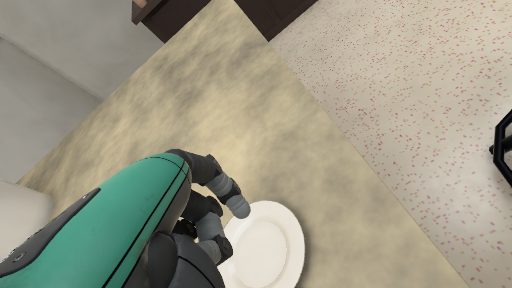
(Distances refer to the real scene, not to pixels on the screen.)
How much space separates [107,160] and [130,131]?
0.379 feet

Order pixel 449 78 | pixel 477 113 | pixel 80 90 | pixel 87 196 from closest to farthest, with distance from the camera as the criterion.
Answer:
pixel 87 196, pixel 477 113, pixel 449 78, pixel 80 90

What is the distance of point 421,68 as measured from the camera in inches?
56.64

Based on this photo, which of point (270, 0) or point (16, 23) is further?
point (16, 23)

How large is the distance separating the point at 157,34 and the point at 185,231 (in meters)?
2.177

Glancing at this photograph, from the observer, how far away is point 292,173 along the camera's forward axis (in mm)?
471

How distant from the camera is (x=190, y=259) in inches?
3.69

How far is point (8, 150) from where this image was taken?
6.670 ft

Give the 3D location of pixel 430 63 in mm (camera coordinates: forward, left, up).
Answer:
(1424, -877, 405)

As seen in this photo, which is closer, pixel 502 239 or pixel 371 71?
pixel 502 239

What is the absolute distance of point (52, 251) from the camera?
0.073 metres

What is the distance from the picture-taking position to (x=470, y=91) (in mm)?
1247

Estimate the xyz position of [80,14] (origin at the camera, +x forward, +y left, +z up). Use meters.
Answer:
(2.729, 1.690, 1.247)

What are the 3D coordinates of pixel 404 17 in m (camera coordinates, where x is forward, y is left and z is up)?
(1.667, -0.874, 0.744)

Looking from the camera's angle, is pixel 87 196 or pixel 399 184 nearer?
pixel 87 196

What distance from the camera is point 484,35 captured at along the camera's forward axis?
52.65 inches

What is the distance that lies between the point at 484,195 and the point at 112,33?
10.713 ft

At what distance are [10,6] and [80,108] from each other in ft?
3.361

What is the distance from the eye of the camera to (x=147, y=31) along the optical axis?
3.007 meters

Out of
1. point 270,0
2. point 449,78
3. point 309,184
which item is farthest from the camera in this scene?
point 270,0

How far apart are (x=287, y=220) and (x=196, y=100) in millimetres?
468

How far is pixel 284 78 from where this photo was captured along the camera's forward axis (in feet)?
1.984

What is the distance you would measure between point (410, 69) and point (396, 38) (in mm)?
265
